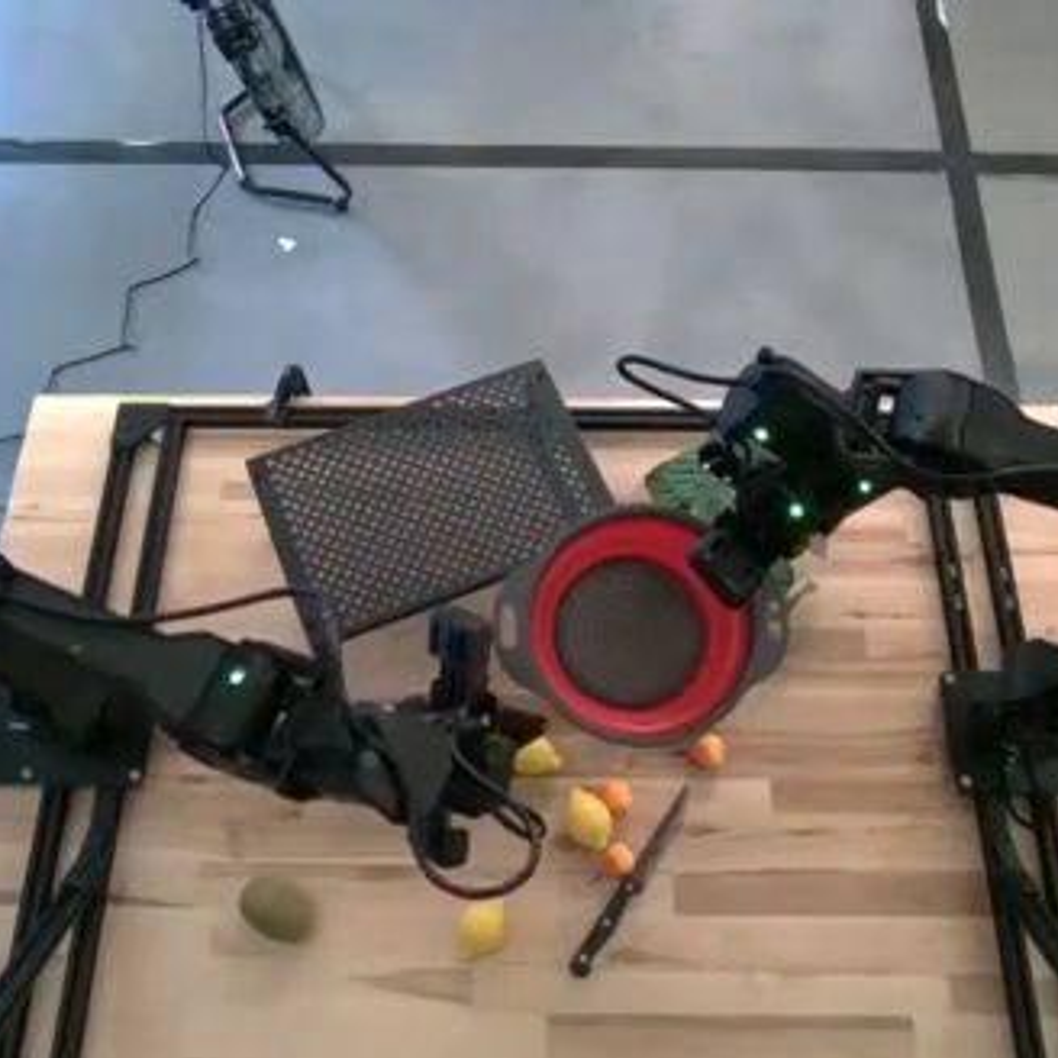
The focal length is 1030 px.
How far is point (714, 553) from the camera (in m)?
0.75
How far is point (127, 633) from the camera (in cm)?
62.4
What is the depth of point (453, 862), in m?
0.72
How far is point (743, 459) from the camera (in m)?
0.77
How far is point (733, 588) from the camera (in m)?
0.75
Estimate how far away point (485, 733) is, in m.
0.65
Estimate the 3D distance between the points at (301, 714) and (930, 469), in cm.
42.1
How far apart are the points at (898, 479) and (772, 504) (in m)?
0.12
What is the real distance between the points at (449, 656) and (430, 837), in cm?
13.2
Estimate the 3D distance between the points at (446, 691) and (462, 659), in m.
0.04
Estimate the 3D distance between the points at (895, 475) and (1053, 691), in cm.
34.6
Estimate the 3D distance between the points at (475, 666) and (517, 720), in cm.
7.9
